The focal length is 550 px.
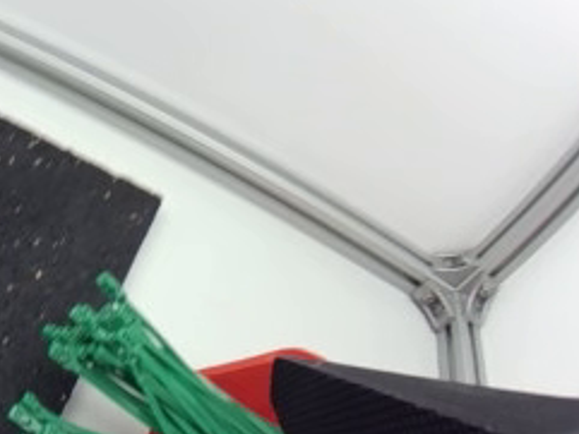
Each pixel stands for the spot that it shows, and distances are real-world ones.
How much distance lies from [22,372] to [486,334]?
496mm

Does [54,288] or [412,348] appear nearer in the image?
[54,288]

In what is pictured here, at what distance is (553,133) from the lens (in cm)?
55.0

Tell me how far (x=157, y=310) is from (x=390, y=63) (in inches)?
12.92

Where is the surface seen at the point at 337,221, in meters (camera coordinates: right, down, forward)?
(0.053, 0.005, 0.599)

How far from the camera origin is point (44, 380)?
309 mm

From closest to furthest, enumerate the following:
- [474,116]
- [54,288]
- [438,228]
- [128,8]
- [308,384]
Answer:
[308,384] → [54,288] → [128,8] → [474,116] → [438,228]

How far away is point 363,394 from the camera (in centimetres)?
7.8

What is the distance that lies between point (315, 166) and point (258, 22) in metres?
0.17

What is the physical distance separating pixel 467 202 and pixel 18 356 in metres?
0.50

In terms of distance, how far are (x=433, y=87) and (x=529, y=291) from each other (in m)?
0.24

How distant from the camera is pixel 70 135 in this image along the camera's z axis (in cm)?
49.5

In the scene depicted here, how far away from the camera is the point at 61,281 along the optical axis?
366 millimetres

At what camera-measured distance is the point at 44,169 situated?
429mm

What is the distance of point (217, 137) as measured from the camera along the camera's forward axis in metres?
0.57

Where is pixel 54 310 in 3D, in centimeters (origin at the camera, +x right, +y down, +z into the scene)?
(-16.0, 6.6, 34.7)

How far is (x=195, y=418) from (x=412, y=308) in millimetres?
400

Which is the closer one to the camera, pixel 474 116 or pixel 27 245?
pixel 27 245

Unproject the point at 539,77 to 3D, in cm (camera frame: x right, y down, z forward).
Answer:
(27.1, -13.9, 51.8)

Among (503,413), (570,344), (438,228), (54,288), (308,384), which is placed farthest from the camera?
(438,228)

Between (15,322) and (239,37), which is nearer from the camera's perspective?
(15,322)

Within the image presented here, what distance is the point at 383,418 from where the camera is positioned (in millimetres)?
73

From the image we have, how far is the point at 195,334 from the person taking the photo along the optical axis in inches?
16.60
